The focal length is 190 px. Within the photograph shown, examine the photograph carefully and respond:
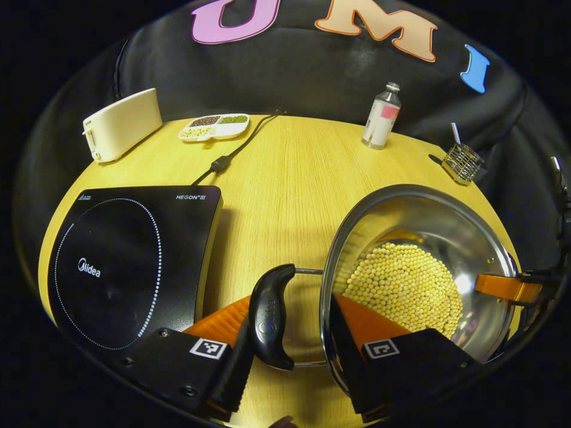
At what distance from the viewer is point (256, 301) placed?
101 millimetres

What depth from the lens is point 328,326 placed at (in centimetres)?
9.2

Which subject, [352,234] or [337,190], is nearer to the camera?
[352,234]

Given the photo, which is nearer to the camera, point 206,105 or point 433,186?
point 433,186

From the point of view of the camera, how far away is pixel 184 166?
299mm

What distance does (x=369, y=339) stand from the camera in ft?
0.225

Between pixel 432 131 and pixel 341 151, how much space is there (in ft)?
1.452

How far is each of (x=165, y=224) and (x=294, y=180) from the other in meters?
0.191

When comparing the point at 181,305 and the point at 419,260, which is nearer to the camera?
the point at 181,305

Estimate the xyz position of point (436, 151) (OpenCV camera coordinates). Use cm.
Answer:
(49.0, -24.1, 44.9)

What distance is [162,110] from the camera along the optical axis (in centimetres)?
45.6

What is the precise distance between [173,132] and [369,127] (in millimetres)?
489

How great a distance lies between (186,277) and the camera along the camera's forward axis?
125 mm

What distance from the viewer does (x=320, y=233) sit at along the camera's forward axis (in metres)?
0.220

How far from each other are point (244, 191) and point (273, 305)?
193 millimetres

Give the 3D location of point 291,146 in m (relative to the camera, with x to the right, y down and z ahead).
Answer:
(0.010, -0.150, 0.352)

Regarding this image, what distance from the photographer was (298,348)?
0.131 metres

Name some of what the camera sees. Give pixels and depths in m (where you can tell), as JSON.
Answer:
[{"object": "steel pot", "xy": [427, 214], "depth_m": 0.174}, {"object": "wire holder", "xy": [461, 161]}, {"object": "divided dish", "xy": [213, 126], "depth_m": 0.383}, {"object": "bottle", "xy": [381, 116], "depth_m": 0.308}, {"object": "black induction cooktop", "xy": [129, 261]}, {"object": "cream appliance", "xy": [121, 125]}]
